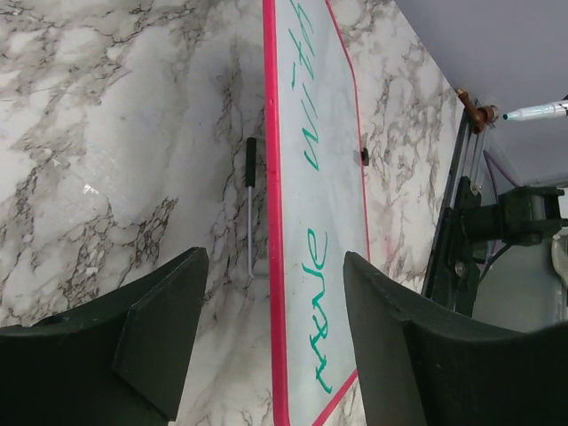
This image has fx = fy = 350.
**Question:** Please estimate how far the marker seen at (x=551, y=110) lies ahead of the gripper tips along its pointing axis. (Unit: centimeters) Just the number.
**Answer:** 11.1

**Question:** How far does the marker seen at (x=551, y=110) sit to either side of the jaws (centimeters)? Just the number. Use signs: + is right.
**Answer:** +17.5

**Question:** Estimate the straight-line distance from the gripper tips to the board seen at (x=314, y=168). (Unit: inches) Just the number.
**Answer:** 4.2

